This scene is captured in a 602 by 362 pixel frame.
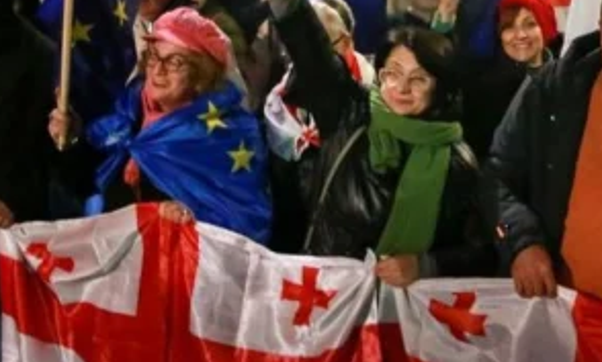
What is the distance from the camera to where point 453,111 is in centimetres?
235

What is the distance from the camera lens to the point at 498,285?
2.26 m

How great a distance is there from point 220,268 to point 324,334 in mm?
252

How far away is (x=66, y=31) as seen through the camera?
251cm

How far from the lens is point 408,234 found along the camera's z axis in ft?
7.76

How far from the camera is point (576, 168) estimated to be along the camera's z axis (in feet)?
7.15

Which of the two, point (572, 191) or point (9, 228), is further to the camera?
point (9, 228)

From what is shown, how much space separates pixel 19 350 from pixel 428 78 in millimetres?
1055

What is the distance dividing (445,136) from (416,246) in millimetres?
227

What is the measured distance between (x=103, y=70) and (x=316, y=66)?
0.48 meters

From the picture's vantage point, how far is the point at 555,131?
7.18ft

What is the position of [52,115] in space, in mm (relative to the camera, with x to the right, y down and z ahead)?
(-512, -139, 2628)

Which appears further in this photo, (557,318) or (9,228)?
(9,228)

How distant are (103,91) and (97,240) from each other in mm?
331

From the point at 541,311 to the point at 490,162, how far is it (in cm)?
30

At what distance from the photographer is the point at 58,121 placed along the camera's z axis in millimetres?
2581

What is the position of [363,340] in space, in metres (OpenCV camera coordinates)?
(0.12, 0.31, 2.36)

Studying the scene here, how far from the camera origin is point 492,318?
7.44 ft

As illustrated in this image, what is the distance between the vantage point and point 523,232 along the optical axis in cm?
222

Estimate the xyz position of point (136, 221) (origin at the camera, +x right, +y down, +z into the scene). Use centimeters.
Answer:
(-33, 8, 253)
